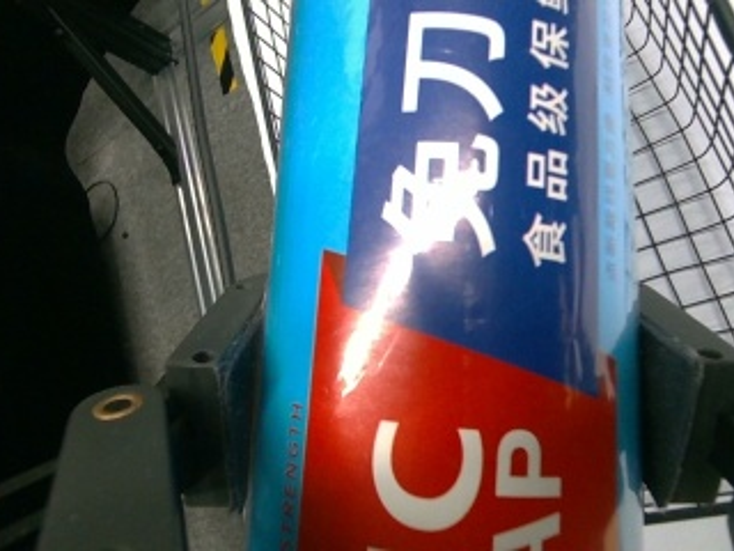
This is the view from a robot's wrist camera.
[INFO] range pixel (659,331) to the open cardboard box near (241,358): no open cardboard box in this image
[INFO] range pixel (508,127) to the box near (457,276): 2.1 centimetres
